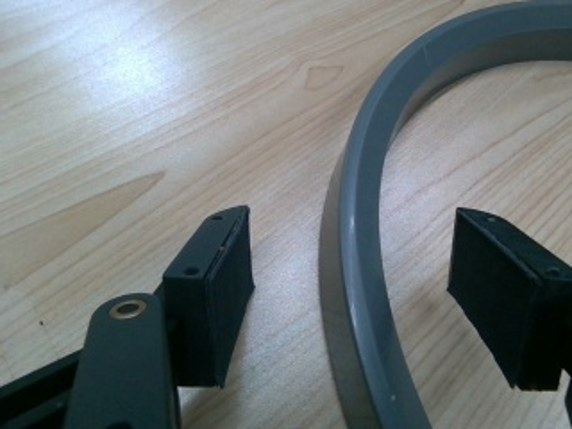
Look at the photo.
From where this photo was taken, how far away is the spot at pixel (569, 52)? Roughly 16.7 cm from the viewpoint.
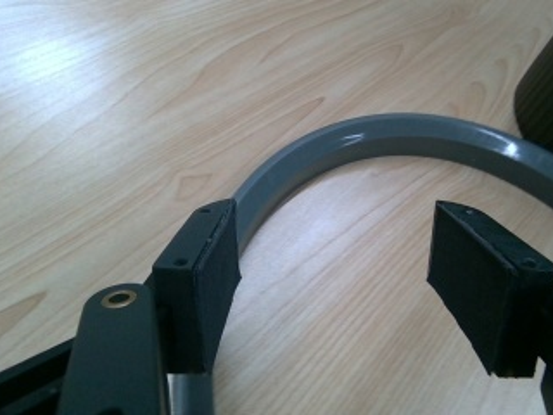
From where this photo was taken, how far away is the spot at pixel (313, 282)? Roughly 16.7 cm from the viewpoint.
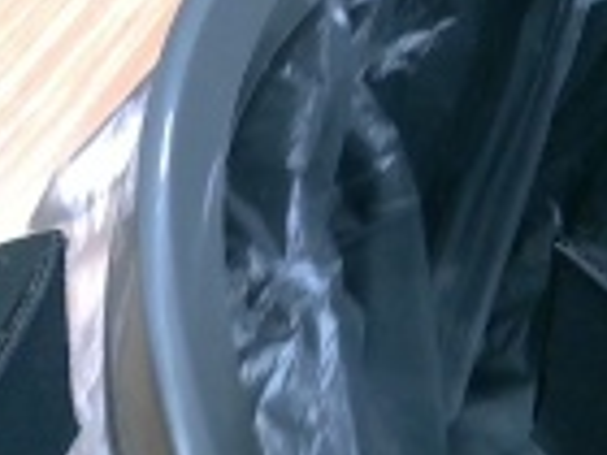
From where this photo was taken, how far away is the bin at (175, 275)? Roughly 12.4 cm from the viewpoint.
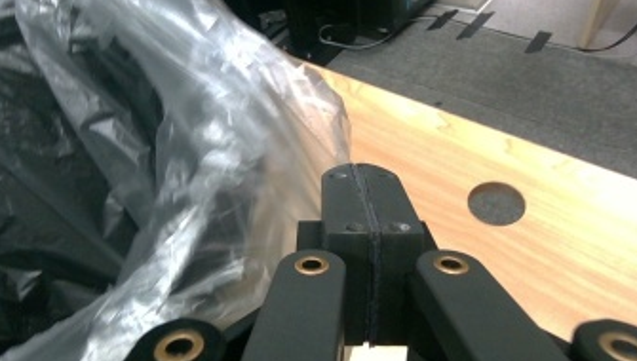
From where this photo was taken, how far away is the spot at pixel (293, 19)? Roughly 161.5 cm from the viewpoint.
